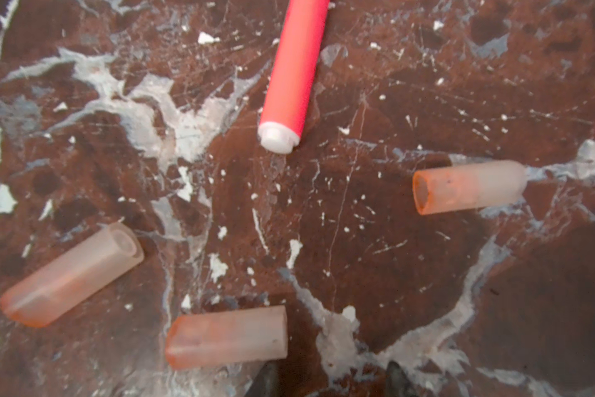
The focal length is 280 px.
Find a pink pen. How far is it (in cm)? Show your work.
Position in the image: (298, 48)
Edge pixels: (277, 50), (317, 60)
Apparent span = √((317 - 277)² + (60 - 50)²) = 41 px
Real span ≈ 1.5 cm
Depth = focal length · real span / apparent span = 280 · 1.5 / 41 = 10.2 cm
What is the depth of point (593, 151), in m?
0.116
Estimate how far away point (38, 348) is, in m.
0.097
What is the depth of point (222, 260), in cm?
10.3
